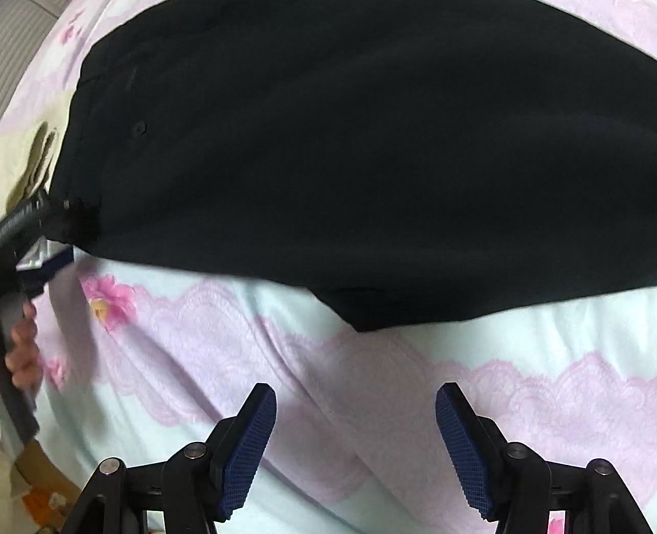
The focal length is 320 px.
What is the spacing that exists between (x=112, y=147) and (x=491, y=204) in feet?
0.904

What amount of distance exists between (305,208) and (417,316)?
7.6cm

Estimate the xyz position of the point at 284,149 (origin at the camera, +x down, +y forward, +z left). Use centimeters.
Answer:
(-6.3, 16.0, 2.4)

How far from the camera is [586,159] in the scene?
12.4 centimetres

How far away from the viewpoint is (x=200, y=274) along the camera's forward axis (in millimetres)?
180

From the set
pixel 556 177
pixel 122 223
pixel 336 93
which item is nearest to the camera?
pixel 556 177

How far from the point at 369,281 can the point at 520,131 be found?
113 mm

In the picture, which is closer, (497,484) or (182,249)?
(497,484)

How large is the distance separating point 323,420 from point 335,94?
17.7 centimetres

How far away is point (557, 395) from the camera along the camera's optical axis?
0.414 ft

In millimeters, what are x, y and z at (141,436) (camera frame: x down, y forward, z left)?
(116, 176, 141)

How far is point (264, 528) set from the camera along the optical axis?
0.141 metres

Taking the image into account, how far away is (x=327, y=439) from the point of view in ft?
0.500

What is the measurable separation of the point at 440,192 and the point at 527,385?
4.27 inches

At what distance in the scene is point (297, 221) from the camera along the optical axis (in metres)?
0.157

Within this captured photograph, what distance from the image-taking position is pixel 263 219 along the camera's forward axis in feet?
0.530

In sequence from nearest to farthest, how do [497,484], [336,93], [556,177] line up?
[497,484]
[556,177]
[336,93]

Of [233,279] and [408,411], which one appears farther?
[233,279]

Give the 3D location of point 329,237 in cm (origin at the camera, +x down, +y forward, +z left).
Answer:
(-1.4, 15.3, 0.0)

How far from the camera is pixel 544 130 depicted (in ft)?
0.425

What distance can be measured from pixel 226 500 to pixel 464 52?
0.227m

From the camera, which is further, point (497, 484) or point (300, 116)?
point (300, 116)

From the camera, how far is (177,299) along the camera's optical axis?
0.183 meters
